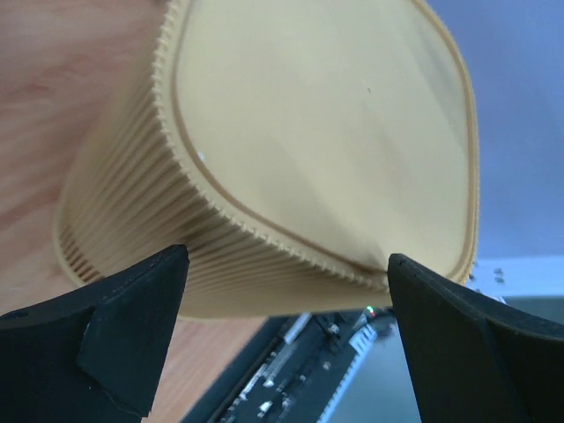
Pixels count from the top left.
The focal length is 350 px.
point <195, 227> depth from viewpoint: 12 cm
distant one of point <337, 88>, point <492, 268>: point <492, 268>
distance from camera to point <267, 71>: 14 cm
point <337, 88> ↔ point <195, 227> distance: 10 cm
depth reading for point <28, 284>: 31 cm
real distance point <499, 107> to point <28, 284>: 66 cm
